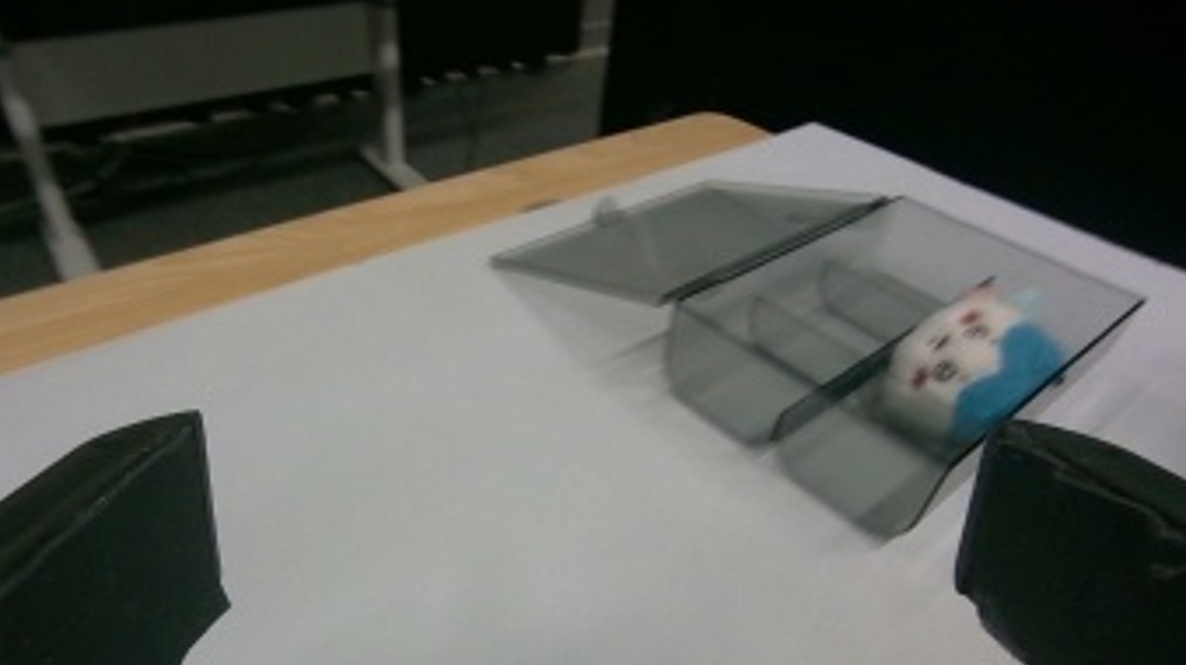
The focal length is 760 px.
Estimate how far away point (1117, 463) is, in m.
0.073
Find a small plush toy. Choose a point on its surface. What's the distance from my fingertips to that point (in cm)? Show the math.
Where the fingertips would meet: pixel (579, 464), depth ≈ 11.4 cm
Small plush toy: pixel (974, 358), depth ≈ 30.6 cm
Ahead = object depth - fingertip depth = 30.6 - 11.4 = 19.2 cm
Right of the fingertips ≈ 17.6 cm
Down from the fingertips ≈ -3.0 cm
Total distance = sqrt(ahead^2 + right^2 + down^2) = sqrt(19.2^2 + 17.6^2 + (-3.0)^2) = 26.2 cm
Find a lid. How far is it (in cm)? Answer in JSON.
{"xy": [655, 250], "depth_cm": 43.5}
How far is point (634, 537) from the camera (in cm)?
28.0
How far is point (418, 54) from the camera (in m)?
2.118
